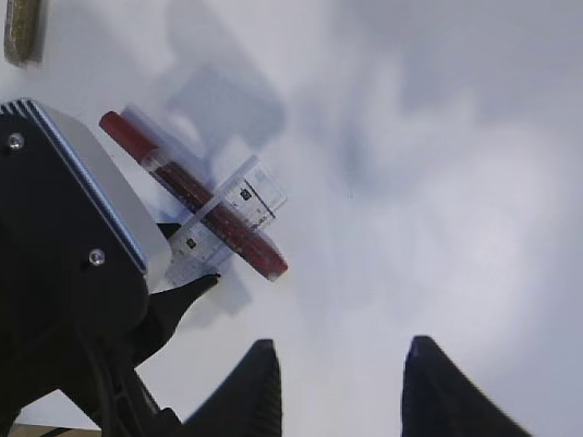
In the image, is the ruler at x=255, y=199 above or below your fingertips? above
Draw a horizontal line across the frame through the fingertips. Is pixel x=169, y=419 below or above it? below
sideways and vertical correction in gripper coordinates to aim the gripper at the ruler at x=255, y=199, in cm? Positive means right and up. (-4.1, -2.3)
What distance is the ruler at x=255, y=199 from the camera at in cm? 28.1
